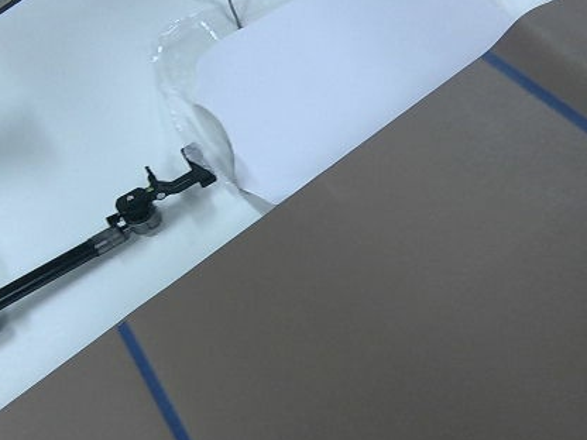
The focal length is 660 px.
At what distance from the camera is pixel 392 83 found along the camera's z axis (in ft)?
2.41

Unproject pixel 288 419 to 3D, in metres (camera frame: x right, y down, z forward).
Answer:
(-0.004, 0.146, 0.478)

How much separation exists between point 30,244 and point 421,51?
1.651 feet

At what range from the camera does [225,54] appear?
2.731 feet

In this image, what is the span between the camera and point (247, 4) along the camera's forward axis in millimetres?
892

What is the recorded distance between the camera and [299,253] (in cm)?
54.6

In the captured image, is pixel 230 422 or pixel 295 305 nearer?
pixel 230 422

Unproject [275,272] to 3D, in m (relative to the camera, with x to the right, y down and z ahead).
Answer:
(-0.015, 0.044, 0.542)

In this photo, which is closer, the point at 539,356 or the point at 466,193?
the point at 539,356

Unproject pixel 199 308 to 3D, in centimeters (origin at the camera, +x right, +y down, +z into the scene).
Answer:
(-7.8, 7.3, 54.4)

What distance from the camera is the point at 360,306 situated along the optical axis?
50.8 cm

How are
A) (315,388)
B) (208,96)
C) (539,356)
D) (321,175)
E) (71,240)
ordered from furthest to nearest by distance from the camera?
(208,96) > (71,240) > (321,175) > (315,388) > (539,356)

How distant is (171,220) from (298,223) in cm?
21.5

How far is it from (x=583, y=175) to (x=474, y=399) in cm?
19.9

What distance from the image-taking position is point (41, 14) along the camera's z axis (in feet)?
3.28

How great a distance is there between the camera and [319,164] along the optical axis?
70.7 centimetres

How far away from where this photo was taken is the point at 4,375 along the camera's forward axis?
680 mm

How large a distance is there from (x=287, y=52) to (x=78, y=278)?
1.190ft

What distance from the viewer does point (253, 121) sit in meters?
0.76

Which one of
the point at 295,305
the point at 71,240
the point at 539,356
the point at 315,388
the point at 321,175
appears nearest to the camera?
the point at 539,356

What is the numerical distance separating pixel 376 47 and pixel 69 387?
498 millimetres

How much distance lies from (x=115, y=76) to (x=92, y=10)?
0.522 ft

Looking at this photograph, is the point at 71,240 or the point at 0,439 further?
the point at 71,240
